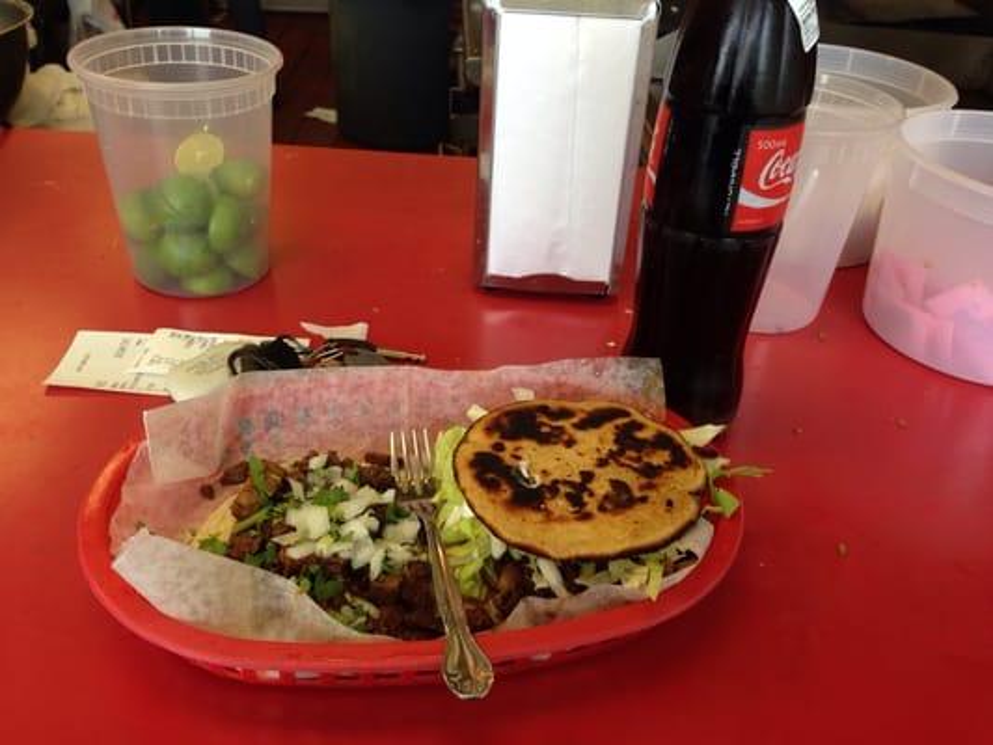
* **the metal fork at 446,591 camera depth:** 58.1 cm
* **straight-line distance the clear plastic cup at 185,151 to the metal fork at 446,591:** 32.2 cm
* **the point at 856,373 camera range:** 79.9 cm
